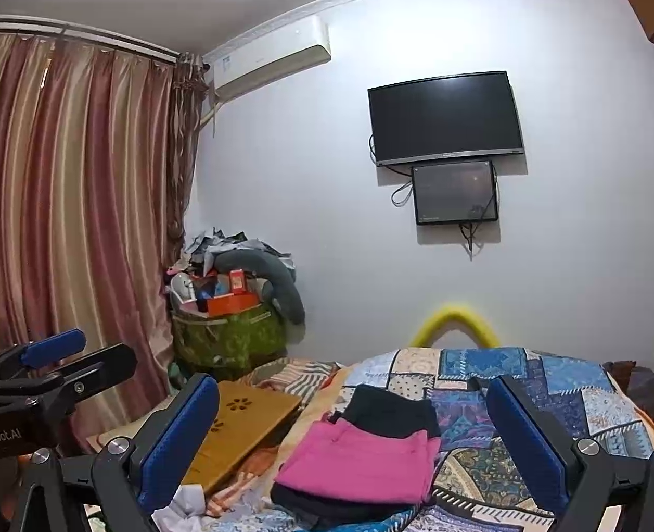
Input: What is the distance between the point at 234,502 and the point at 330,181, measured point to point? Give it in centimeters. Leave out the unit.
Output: 159
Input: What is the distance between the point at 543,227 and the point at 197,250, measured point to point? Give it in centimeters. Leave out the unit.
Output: 200
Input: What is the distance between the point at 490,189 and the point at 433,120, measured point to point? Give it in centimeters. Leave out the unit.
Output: 43
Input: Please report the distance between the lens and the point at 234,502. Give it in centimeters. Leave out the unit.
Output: 52
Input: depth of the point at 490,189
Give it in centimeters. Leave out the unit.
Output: 132
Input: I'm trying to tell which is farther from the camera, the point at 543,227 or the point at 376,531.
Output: point at 543,227
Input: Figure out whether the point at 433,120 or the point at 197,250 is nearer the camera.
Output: point at 433,120
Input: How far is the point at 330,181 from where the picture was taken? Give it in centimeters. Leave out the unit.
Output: 177
